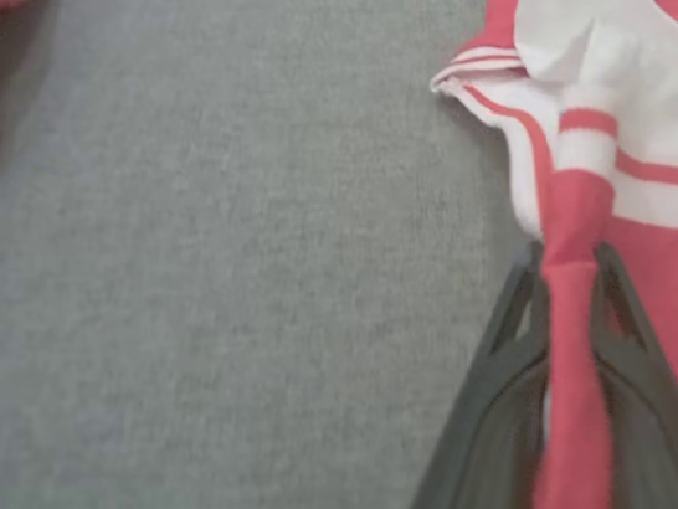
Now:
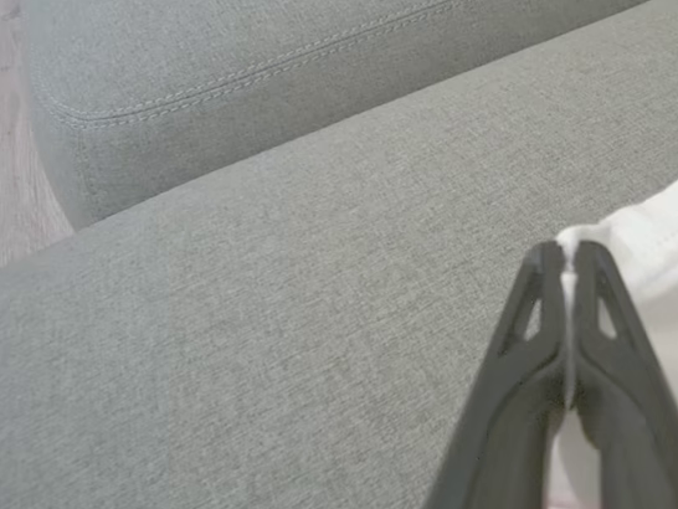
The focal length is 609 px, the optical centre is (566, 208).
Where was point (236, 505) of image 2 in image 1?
[345, 8]
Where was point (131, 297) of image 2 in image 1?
out of view
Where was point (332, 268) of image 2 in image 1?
out of view
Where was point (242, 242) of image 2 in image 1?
out of view
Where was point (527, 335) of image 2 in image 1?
on the gripper
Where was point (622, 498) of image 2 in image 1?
on the gripper
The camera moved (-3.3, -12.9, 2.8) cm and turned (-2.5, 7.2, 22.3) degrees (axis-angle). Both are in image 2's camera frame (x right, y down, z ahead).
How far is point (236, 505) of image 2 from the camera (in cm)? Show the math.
Same point in image 1: (345, 8)
Lens distortion: too large to triangulate
Depth ≈ 17.6 cm
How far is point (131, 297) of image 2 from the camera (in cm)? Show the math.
Same point in image 1: out of view, so can't triangulate
Depth ≈ 23.3 cm
